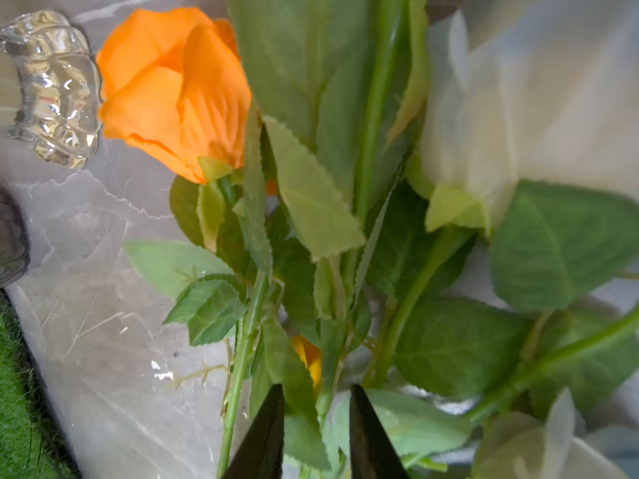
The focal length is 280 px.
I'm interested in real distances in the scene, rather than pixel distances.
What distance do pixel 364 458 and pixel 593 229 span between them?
7.5 centimetres

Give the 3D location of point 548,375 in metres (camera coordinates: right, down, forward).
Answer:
(0.078, 0.043, 0.098)

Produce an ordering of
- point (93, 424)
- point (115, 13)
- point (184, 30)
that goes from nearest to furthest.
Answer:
point (184, 30) → point (115, 13) → point (93, 424)

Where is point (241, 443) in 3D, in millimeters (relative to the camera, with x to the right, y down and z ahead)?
(-19, 47, 69)

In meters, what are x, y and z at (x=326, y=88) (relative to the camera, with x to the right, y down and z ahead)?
(0.002, -0.038, 0.075)

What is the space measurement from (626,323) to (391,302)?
0.235 ft

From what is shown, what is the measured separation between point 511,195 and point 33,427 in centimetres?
48.4

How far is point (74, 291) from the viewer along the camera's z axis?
24.8cm

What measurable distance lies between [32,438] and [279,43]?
47.7 cm

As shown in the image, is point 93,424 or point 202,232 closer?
point 202,232

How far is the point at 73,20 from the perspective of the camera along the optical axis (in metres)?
0.182

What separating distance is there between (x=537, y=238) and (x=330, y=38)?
7.0 cm

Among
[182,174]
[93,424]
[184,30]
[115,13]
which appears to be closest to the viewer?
[184,30]

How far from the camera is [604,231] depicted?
68 millimetres

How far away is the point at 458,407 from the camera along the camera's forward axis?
0.112 metres

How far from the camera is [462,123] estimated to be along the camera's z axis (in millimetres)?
65

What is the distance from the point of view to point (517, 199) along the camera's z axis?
6.6 cm

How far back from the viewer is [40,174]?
23.4 centimetres

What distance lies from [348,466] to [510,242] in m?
0.107

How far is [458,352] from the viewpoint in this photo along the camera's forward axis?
0.352 feet

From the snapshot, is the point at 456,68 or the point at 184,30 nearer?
the point at 456,68

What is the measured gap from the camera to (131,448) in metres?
0.260

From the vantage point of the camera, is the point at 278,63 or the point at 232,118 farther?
the point at 232,118
